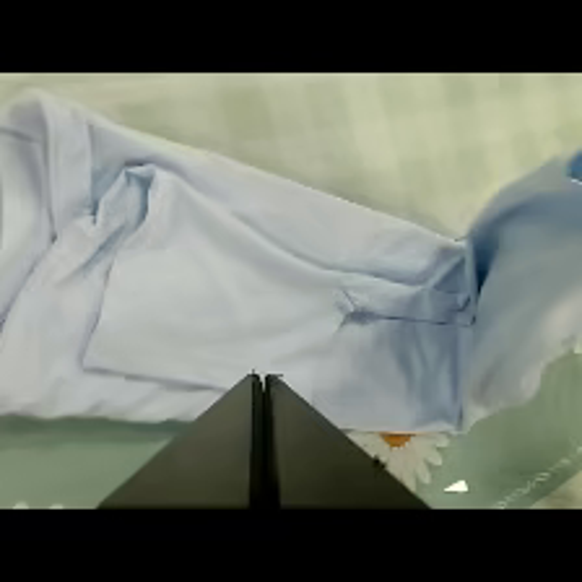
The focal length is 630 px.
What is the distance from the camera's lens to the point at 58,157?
0.392 meters

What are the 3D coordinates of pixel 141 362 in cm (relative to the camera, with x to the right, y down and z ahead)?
(-8.6, 4.1, 41.3)

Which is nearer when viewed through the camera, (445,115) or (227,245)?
(227,245)

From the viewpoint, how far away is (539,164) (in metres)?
0.641

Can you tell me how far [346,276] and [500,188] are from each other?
0.758 feet

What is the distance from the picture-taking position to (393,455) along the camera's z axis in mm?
515

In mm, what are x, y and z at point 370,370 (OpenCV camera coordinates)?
(78, 55, 492)

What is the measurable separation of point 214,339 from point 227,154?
13.5cm

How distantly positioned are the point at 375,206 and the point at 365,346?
122 mm

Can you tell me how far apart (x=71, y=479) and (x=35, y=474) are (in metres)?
0.022

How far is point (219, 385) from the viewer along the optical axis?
0.437 meters

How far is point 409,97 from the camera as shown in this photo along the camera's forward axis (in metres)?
0.553

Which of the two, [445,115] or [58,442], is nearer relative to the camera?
[58,442]

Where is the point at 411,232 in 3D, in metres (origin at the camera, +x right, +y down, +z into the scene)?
(0.112, -0.055, 0.497)

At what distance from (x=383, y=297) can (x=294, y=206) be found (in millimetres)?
102

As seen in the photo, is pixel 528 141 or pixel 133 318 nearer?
pixel 133 318

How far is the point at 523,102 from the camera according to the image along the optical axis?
2.085ft

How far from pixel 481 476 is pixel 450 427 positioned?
0.084 meters

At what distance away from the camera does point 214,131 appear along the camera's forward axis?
1.476ft

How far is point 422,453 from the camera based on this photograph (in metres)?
0.531

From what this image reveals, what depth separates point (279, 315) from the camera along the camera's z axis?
1.502ft
